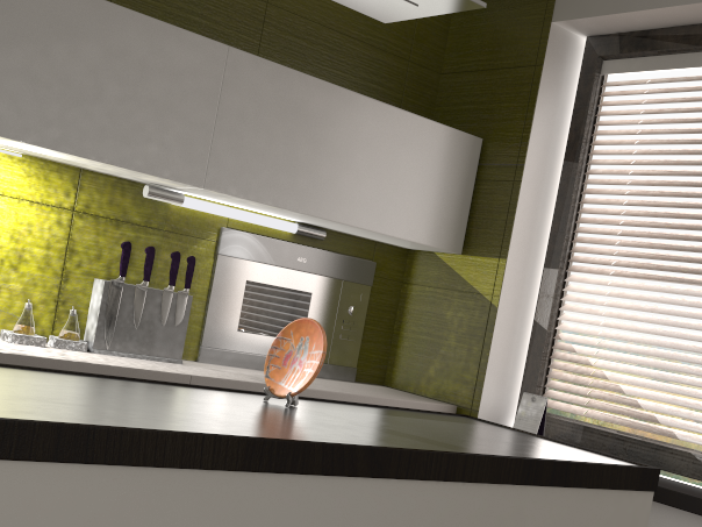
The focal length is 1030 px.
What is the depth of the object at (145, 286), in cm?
318.8
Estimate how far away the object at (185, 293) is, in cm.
328.3
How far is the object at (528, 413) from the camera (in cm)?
350.3
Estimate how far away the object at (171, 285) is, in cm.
324.8
